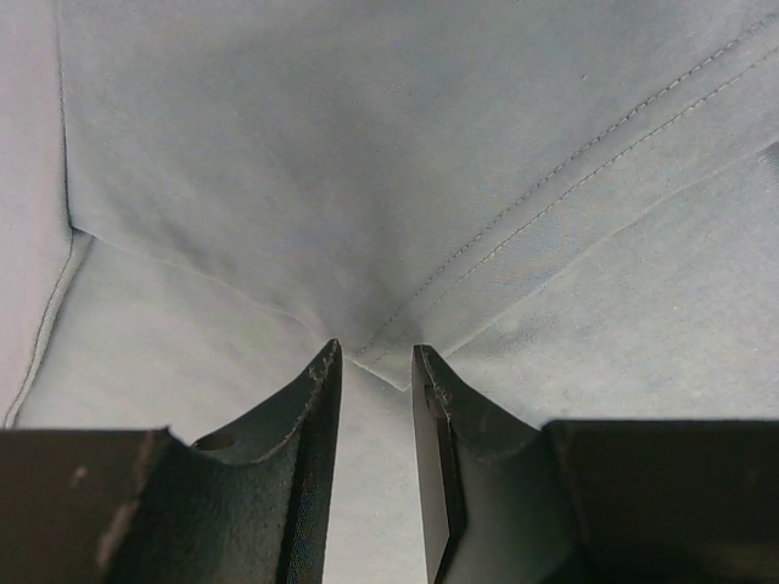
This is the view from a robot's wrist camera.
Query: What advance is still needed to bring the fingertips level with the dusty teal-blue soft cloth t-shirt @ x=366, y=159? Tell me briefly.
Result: 2.8 centimetres.
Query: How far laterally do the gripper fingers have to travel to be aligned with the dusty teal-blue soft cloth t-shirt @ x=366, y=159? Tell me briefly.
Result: 0.3 centimetres to the left, roughly.
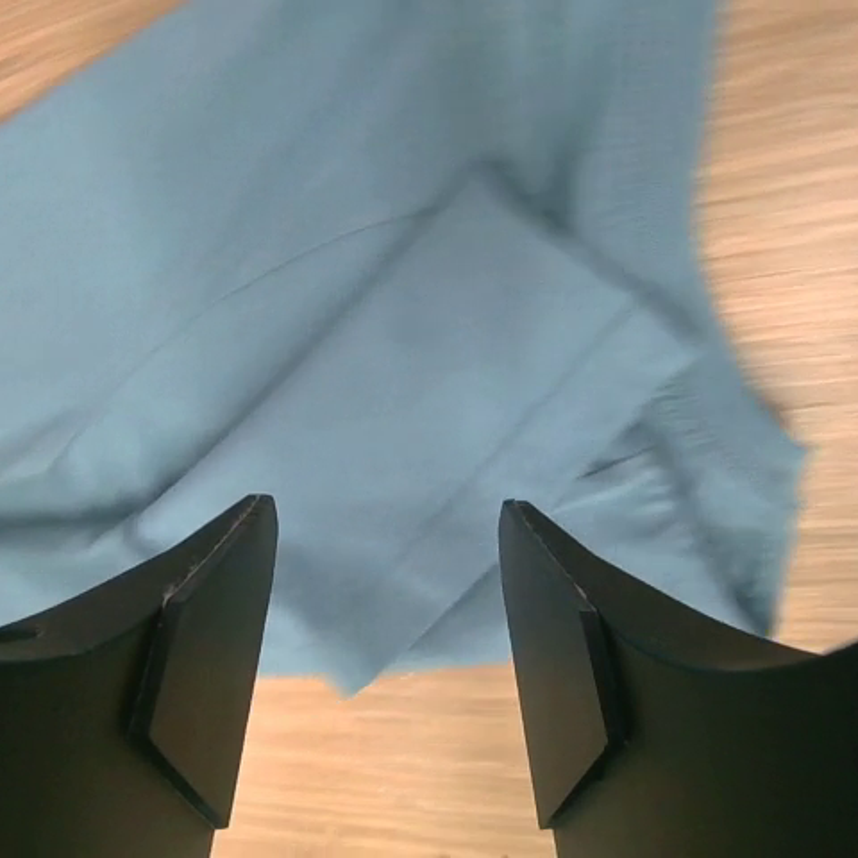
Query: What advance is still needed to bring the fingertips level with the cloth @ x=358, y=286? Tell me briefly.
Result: 11.6 centimetres.
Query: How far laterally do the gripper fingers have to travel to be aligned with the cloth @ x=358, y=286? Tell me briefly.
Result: 1.1 centimetres to the left, roughly.
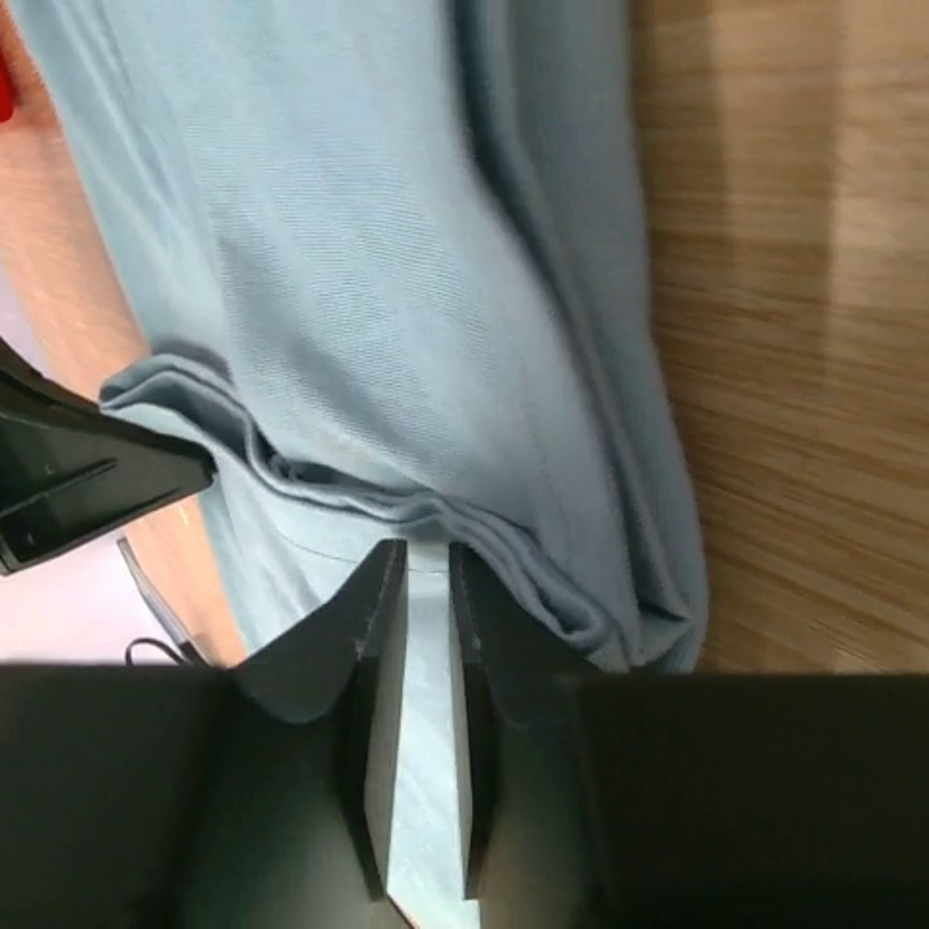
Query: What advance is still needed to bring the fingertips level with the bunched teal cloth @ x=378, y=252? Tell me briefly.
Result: 2.8 centimetres.
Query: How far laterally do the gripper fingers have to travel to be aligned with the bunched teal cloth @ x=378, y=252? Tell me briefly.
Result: 0.8 centimetres to the left, roughly.
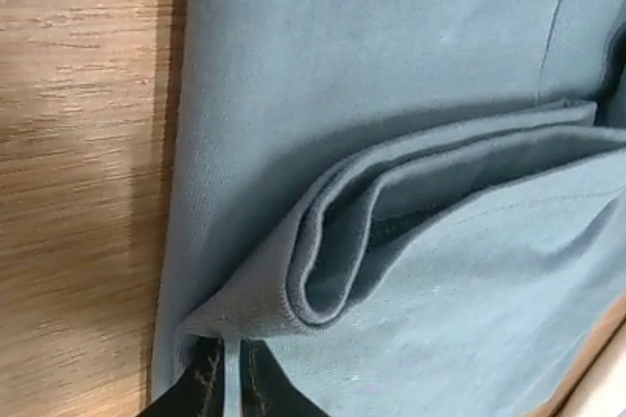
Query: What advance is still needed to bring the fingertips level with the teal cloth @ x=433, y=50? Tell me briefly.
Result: 4.0 centimetres.
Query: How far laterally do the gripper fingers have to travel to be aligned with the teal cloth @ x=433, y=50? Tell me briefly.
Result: 4.4 centimetres to the right, roughly.
